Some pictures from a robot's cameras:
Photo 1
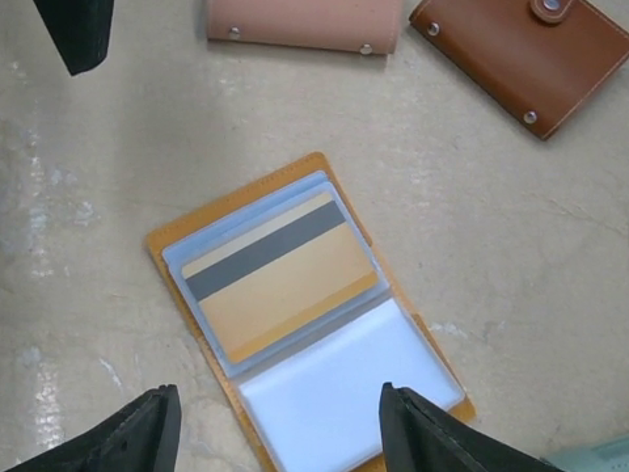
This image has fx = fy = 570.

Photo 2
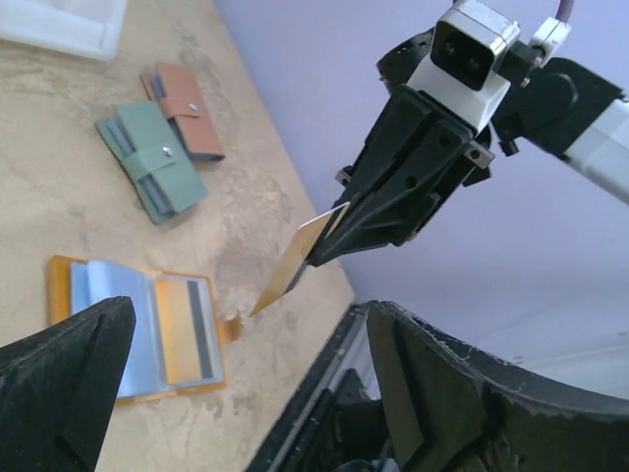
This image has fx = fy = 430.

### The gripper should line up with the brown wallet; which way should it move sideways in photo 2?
Left

